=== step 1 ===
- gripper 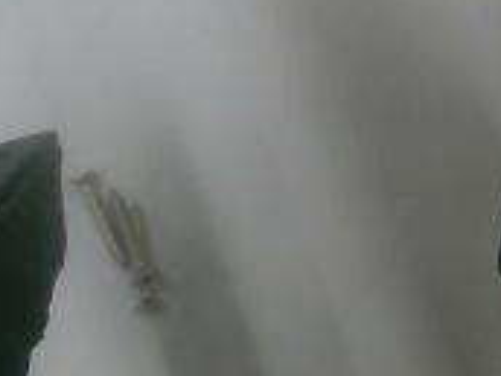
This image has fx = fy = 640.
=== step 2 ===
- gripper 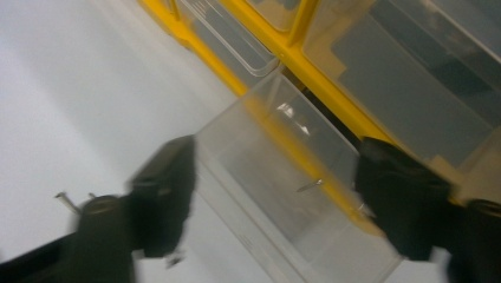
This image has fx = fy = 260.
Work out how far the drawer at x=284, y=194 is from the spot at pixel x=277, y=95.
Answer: 10.2 cm.
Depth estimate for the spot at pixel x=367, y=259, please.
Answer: 22.8 cm.
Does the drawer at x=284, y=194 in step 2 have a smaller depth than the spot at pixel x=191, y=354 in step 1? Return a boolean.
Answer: False
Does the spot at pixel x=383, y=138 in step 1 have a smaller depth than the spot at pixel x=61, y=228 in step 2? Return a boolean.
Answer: True
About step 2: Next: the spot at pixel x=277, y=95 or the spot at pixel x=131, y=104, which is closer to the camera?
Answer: The spot at pixel x=277, y=95.
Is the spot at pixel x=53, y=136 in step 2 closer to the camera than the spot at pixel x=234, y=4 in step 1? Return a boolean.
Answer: False
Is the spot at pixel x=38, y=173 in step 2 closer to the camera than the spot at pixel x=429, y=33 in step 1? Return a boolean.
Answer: False
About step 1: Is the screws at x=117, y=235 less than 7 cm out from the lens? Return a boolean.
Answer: False
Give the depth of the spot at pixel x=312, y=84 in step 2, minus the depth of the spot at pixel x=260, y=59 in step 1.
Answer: -2.3 cm.
